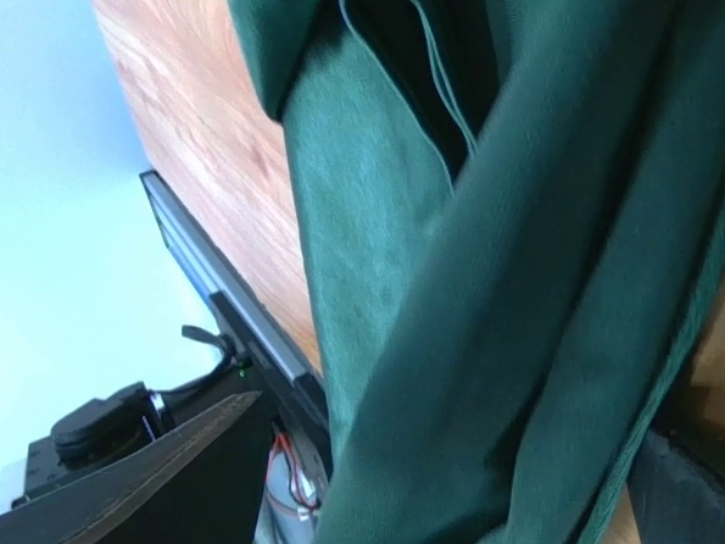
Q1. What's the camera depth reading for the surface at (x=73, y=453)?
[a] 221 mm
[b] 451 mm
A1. b

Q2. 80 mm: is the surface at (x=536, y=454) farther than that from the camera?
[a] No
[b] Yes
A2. b

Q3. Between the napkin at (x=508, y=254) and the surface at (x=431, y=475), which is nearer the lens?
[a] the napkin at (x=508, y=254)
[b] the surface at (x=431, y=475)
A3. a

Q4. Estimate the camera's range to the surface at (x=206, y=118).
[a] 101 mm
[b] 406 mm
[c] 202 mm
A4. b

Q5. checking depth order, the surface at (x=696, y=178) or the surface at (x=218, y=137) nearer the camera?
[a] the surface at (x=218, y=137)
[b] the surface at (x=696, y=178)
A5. b

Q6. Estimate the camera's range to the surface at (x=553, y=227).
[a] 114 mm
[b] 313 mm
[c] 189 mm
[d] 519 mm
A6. a

